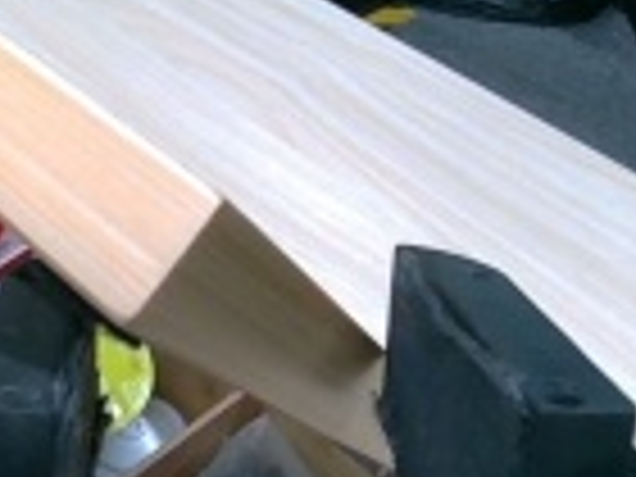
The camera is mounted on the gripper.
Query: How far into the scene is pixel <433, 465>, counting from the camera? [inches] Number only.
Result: 3.4
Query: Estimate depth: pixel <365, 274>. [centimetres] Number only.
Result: 44.3
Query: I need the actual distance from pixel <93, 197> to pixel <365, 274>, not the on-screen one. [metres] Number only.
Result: 0.370
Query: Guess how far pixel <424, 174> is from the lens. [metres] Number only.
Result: 0.499
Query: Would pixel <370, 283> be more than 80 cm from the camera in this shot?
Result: No.
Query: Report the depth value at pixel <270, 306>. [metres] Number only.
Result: 0.087
